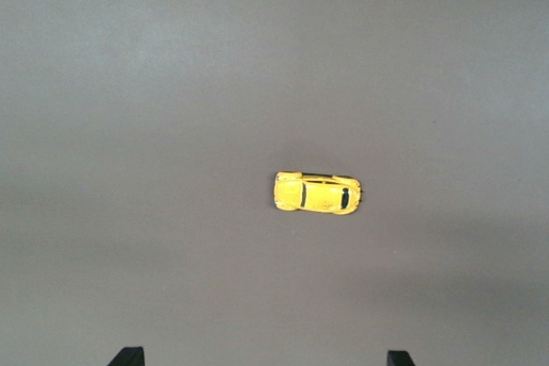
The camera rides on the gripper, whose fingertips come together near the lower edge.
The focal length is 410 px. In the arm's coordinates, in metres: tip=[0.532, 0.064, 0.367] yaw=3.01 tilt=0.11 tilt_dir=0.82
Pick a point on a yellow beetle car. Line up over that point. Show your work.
Yellow beetle car: at (309, 192)
Where the gripper would land: (301, 201)
Error right in the image ≈ 0.009 m
Error up in the image ≈ 0.011 m
Image right, in the arm's axes = (cos(yaw), sin(yaw)) = (cos(3.01), sin(3.01)) = (-0.991, 0.131)
Image up, in the arm's axes = (-sin(yaw), cos(yaw)) = (-0.131, -0.991)
Move = error right × image right + error up × image up = 0.009 × (-0.991, 0.131) + 0.011 × (-0.131, -0.991) = (-0.010, -0.010) m
New position = tip + move = (0.532, 0.064) + (-0.010, -0.010) = (0.522, 0.054) m
Distance to move = √((-0.010)² + (-0.010)²) = 0.014 m
Lined up to begin with (within 0.02 m)? 0.014 < 0.02, so yes
